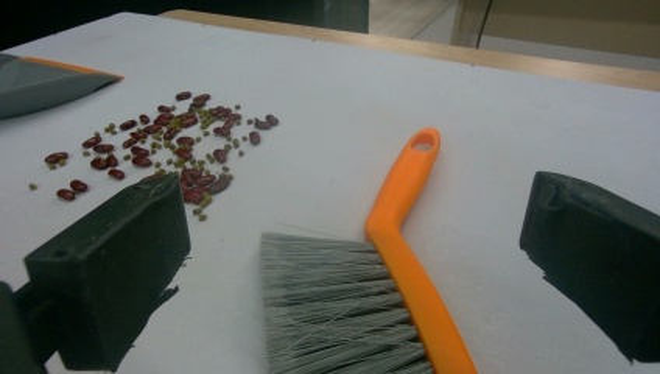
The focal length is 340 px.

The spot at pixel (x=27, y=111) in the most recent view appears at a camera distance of 328 mm.
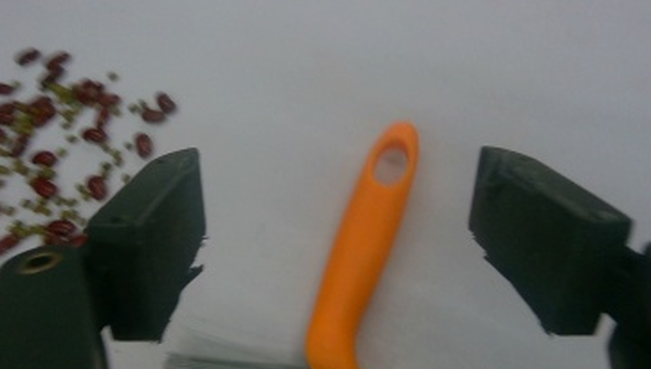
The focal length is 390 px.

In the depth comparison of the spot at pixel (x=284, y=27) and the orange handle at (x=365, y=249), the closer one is the orange handle at (x=365, y=249).
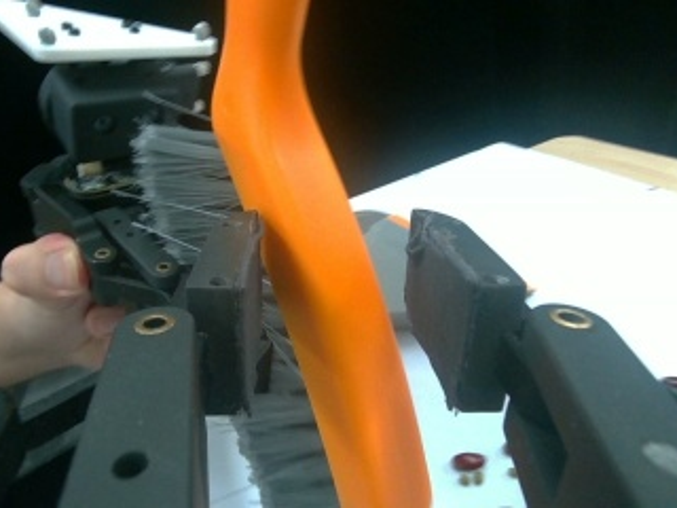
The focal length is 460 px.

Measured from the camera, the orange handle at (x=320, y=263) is 88 mm away.
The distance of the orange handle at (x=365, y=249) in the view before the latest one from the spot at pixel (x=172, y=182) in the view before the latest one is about 103 mm.
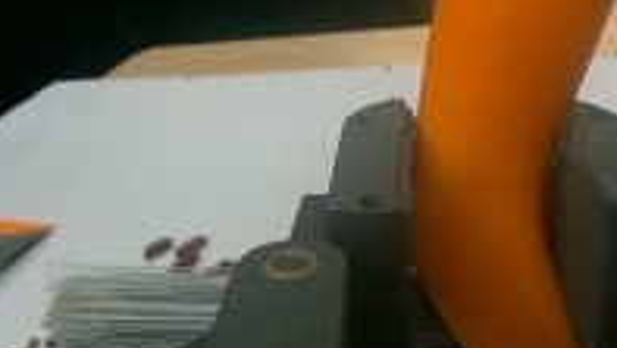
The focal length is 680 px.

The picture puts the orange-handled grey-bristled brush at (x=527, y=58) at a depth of 80 mm.
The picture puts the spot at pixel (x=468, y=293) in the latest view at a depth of 92 mm.
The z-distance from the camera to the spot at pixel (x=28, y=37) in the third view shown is 146 mm.
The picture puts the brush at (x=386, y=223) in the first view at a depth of 187 mm.
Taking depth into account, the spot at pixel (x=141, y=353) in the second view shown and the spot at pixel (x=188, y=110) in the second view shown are 128 mm apart.
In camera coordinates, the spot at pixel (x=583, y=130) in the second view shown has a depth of 201 mm.
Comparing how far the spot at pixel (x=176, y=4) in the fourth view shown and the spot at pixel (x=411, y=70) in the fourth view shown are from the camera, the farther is the spot at pixel (x=176, y=4) in the fourth view shown.
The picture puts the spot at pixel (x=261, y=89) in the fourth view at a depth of 514 mm.
